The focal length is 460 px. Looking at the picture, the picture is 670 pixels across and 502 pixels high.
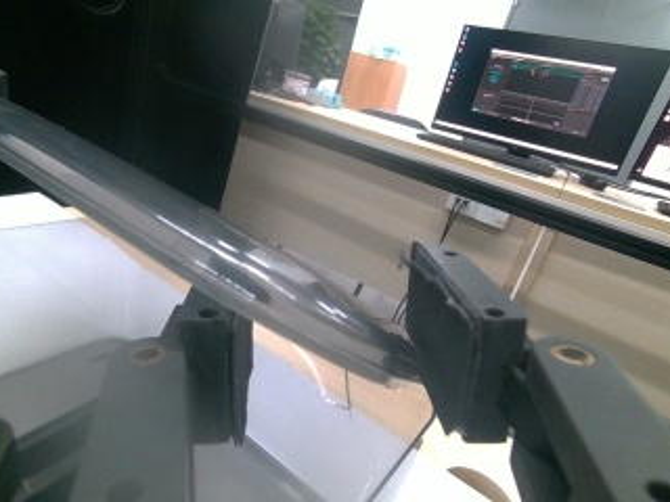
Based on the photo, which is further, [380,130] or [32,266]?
[380,130]

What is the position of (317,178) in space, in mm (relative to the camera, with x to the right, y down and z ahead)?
(-64, -247, 1560)

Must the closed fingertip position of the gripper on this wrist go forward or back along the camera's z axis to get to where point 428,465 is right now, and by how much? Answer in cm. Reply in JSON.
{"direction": "forward", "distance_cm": 18.5}

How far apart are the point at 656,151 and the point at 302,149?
1.04 m

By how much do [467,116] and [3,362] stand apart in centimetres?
162.5

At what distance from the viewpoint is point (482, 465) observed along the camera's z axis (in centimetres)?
34.6

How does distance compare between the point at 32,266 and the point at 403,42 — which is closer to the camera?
the point at 32,266

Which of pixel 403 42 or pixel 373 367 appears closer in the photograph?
pixel 373 367

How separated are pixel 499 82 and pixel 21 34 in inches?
57.00

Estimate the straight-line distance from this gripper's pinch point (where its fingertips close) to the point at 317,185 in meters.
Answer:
1.47

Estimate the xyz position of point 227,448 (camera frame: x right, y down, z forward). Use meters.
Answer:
(-0.064, 0.117, 0.263)

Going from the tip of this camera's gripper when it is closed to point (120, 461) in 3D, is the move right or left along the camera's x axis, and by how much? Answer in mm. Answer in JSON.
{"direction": "left", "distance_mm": 21}

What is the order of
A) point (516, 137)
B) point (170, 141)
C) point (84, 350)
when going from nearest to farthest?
point (84, 350), point (170, 141), point (516, 137)

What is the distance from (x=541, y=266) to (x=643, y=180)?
0.43 m

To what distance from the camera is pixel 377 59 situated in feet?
13.29

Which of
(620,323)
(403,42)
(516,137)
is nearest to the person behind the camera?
(620,323)

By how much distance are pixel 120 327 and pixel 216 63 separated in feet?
3.69

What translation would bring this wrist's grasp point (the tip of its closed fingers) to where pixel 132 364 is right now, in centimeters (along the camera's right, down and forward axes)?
(-2.7, 1.0, -4.9)

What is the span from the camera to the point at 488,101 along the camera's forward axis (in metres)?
1.60

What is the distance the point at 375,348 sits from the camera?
84 mm

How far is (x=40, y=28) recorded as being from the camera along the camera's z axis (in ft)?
3.84

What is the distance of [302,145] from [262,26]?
0.45m

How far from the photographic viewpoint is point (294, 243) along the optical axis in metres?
1.67

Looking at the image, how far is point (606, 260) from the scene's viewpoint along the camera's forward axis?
1.23 metres

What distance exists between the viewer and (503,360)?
0.07m

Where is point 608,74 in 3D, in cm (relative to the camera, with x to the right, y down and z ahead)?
(79.5, -51.9, 140.9)

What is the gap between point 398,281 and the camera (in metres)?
1.49
